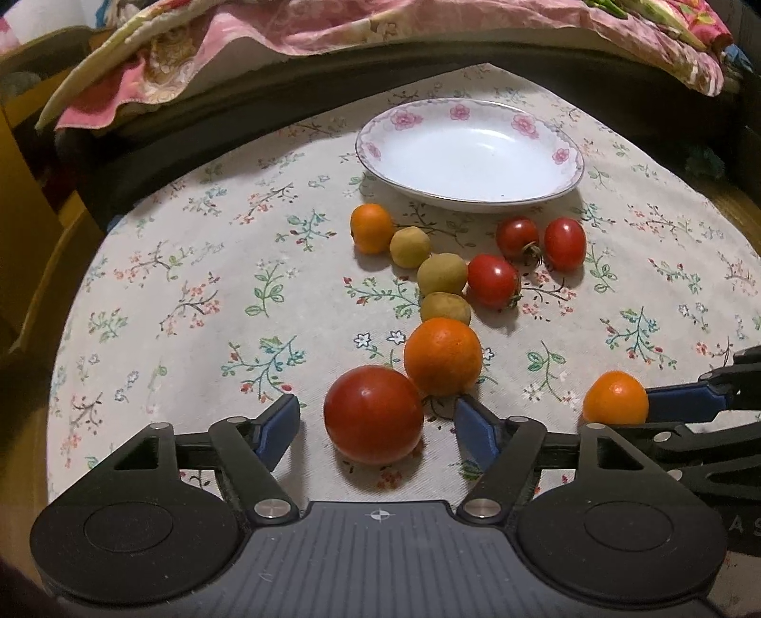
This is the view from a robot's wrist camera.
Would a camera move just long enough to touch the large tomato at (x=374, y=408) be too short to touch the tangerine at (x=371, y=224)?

yes

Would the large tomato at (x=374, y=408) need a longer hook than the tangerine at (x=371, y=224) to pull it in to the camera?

no

